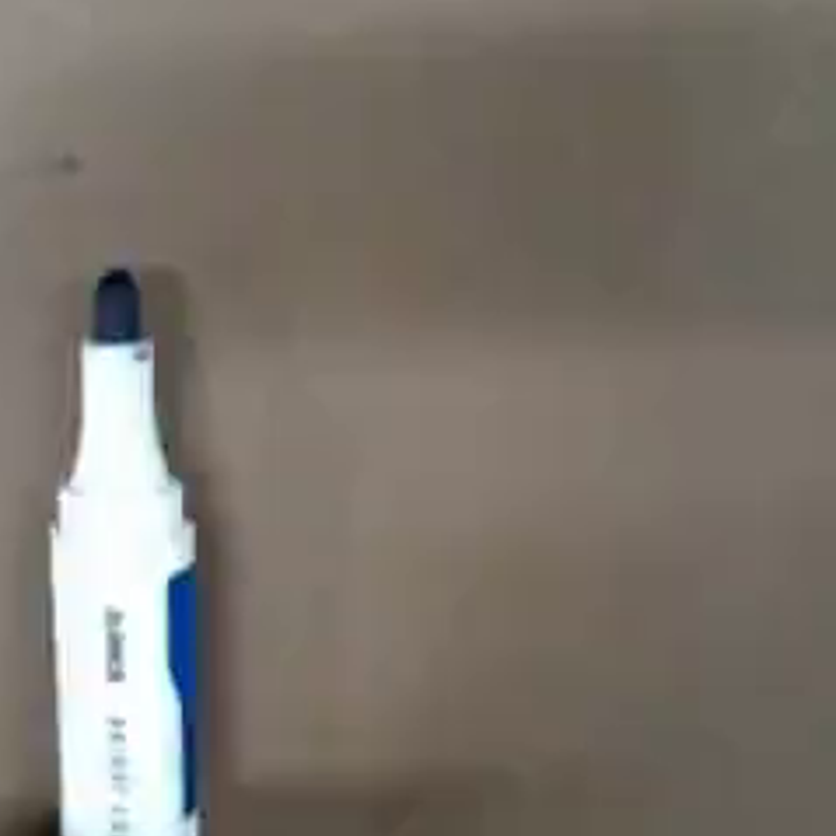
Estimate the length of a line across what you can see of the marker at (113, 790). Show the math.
Actual size ≈ 1.4 cm
Opposite edges: (60, 792), (196, 789)
Apparent size = √((196 − 60)² + (792 − 789)²) = 136 px
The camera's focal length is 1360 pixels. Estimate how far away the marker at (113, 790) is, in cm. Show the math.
Distance = focal length × actual size / apparent size = 1360 × 1.4 / 136 = 14.0 cm
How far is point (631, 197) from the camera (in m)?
0.138
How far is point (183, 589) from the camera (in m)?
0.136
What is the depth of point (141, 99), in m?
0.138
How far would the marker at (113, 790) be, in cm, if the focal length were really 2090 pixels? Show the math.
Distance = focal length × actual size / apparent size = 2090 × 1.4 / 136 = 21.5 cm
